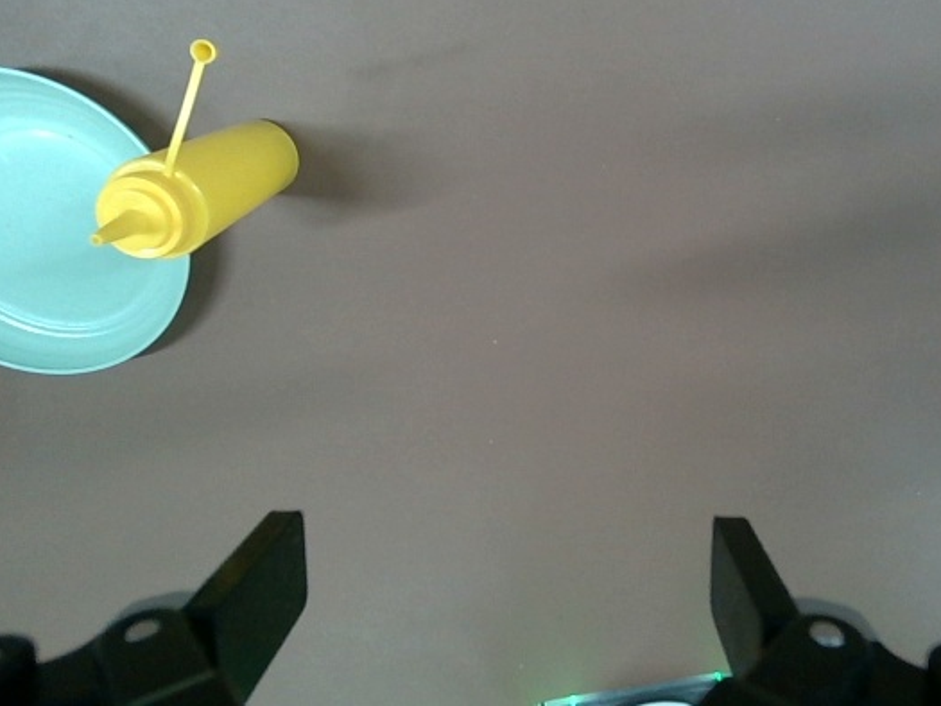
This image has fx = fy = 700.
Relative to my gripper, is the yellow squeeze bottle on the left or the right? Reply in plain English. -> My answer: left.
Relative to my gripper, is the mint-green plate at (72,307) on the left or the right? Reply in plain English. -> My answer: left.
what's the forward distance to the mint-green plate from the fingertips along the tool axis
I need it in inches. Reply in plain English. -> Close to 12.1 inches.
